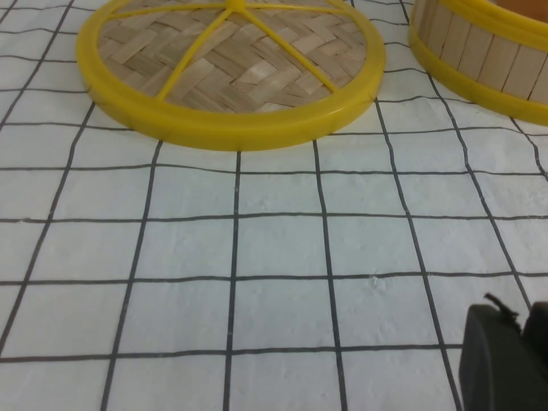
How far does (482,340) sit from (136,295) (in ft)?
0.589

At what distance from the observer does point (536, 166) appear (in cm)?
31.8

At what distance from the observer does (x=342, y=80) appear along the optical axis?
0.346 metres

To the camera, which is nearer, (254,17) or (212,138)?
(212,138)

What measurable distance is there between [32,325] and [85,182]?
0.090 metres

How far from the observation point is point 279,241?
0.268m

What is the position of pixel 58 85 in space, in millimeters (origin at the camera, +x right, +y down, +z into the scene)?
(-143, -80, 359)

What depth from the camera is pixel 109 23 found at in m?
0.377

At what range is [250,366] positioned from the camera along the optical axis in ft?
0.717

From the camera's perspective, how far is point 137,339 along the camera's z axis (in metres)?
0.227

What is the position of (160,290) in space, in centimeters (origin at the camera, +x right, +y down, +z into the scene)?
(-5.3, 4.0, 24.5)

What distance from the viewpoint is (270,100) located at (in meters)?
0.323

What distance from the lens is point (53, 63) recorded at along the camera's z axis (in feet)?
1.241

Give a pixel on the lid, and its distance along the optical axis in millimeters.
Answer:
[230, 75], 330 millimeters

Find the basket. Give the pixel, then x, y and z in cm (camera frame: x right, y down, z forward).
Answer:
(544,75), at (17.8, -8.6, 32.9)

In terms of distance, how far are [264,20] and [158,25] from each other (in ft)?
0.236

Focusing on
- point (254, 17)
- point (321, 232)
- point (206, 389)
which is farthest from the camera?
point (254, 17)

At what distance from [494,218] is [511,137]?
0.271 feet

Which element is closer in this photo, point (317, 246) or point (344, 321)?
point (344, 321)
